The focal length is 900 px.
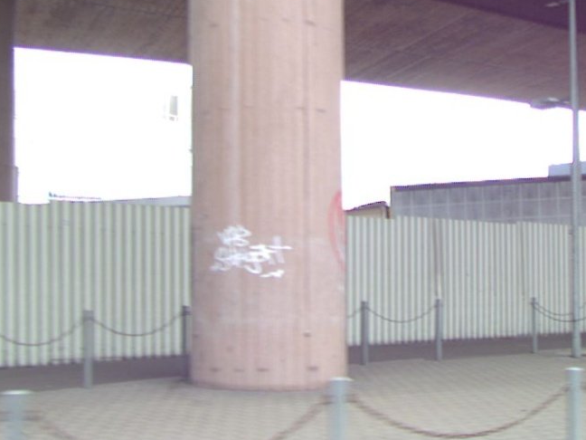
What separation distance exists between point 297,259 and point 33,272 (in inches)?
218

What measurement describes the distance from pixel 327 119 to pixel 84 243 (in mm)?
5551

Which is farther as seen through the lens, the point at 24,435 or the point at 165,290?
the point at 165,290

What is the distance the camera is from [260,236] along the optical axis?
1060cm

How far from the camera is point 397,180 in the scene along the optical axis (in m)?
28.3

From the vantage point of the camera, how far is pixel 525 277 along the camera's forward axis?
2044 cm

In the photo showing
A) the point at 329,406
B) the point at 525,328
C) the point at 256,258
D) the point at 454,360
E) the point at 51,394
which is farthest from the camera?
the point at 525,328

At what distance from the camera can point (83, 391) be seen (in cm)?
1007

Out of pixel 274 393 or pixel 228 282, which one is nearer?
pixel 274 393

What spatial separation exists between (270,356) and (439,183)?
1842 centimetres

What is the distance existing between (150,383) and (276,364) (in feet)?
5.24

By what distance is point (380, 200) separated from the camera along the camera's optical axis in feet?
93.9

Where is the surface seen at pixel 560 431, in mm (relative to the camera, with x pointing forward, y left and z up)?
(7735, -2327, -1775)

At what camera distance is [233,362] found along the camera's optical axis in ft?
34.6

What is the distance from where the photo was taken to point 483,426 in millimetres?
7998

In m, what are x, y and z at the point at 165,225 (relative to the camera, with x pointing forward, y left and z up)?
(15.58, 2.20, -0.11)

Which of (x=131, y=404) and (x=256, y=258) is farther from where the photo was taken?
(x=256, y=258)

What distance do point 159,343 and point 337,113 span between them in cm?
598

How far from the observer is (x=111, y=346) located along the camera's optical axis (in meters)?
14.8

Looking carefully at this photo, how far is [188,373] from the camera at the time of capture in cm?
1158

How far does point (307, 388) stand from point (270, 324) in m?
0.85

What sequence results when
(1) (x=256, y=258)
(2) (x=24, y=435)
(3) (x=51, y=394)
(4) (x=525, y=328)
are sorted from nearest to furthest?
(2) (x=24, y=435)
(3) (x=51, y=394)
(1) (x=256, y=258)
(4) (x=525, y=328)

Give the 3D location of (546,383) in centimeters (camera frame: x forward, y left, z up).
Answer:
(1093, -311, -194)
